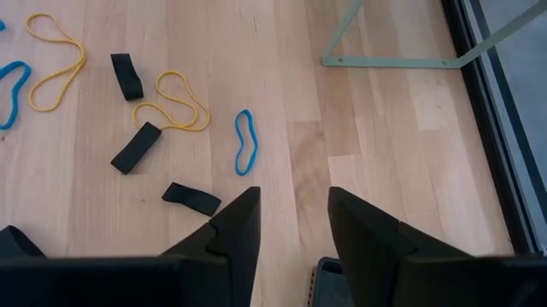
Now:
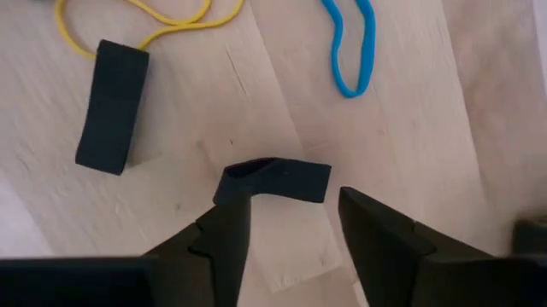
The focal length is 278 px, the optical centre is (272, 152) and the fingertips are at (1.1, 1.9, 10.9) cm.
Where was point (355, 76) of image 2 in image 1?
[245, 167]
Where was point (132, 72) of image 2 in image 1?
[153, 135]
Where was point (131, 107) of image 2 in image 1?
[146, 148]
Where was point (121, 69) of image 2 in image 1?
[149, 133]
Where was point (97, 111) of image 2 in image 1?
[131, 145]
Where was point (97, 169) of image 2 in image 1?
[118, 167]
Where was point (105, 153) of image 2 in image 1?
[125, 162]
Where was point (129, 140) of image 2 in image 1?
[136, 162]
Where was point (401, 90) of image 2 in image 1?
[264, 179]
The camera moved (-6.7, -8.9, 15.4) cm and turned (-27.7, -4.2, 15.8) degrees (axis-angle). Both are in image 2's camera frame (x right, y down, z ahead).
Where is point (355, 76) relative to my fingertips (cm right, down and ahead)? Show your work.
In image 1: (245, 167)
Lens distortion: small
With the camera's turn undone = (245, 167) rotated by (27.7, 4.2, -15.8) degrees = (250, 32)
Shift in x = 250 − 355 = -105 px
Pixels from centre = 250 − 272 = -22 px
Depth = (focal length × move right − pixels from centre × move ahead) / shift = (278 × (-6.7) − (-22) × 15.4) / (-105) = (-1862.6 − (-338.8)) / (-105) = -1523.8 / (-105) = 14.5 cm
Right of the camera = (x − centre x) × depth / focal length = (355 − 272) × 14.5 / 278 = 4.3 cm
Down from the camera = (y − centre y) × depth / focal length = (76 − 152) × 14.5 / 278 = -4.0 cm
From the fingertips = (right, down, depth) − fingertips = (4.3, -4.0, 14.5) − (1.1, 1.9, 10.9) = (3.2, -5.9, 3.6) cm
Would closing now pinch that exact spot? no
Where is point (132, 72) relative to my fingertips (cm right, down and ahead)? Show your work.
In image 1: (153, 135)
Lens distortion: small
With the camera's turn undone = (153, 135) rotated by (27.7, 4.2, -15.8) degrees = (143, 26)
Shift in y = 26 − 72 = -46 px
Pixels from centre = 26 − 152 = -126 px
Depth = (focal length × move down − pixels from centre × move ahead) / shift = (278 × (-8.9) − (-126) × 15.4) / (-46) = (-2474.2 − (-1940.4)) / (-46) = -533.8 / (-46) = 11.6 cm
Right of the camera = (x − centre x) × depth / focal length = (132 − 272) × 11.6 / 278 = -5.8 cm
Down from the camera = (y − centre y) × depth / focal length = (72 − 152) × 11.6 / 278 = -3.3 cm
From the fingertips = (right, down, depth) − fingertips = (-5.8, -3.3, 11.6) − (1.1, 1.9, 10.9) = (-6.9, -5.2, 0.7) cm
Would closing now pinch that exact spot? no
